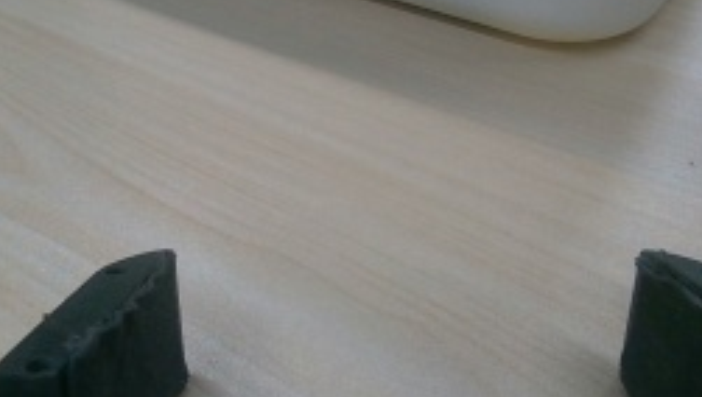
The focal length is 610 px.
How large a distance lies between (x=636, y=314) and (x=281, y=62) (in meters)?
0.123

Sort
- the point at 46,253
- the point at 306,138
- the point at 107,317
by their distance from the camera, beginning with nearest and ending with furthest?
the point at 107,317, the point at 46,253, the point at 306,138

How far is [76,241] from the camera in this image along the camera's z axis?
0.125 meters

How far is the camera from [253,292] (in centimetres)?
11.5

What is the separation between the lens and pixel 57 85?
0.168 meters

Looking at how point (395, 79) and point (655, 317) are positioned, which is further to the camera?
point (395, 79)

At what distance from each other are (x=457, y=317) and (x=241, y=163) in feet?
0.208

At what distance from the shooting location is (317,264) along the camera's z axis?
120 mm

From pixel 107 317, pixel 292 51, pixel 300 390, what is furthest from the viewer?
pixel 292 51

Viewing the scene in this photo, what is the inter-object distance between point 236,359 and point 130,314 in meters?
0.035

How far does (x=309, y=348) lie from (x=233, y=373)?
1.4 centimetres

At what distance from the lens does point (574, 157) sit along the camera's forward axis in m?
0.146

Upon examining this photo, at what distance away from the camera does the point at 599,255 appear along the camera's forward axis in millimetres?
122

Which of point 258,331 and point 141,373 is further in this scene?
point 258,331

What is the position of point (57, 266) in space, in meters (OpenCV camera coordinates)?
(-0.059, 0.014, 0.119)

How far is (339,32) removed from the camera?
7.49 inches

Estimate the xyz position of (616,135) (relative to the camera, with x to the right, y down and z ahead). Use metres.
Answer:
(0.066, -0.015, 0.152)

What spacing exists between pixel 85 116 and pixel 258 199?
5.8 cm

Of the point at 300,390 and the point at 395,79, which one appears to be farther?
the point at 395,79

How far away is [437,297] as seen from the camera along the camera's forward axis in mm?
114

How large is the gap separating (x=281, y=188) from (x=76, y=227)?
44 mm

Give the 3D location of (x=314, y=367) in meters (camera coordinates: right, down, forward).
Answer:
(-0.006, 0.029, 0.103)

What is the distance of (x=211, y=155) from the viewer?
0.146 m
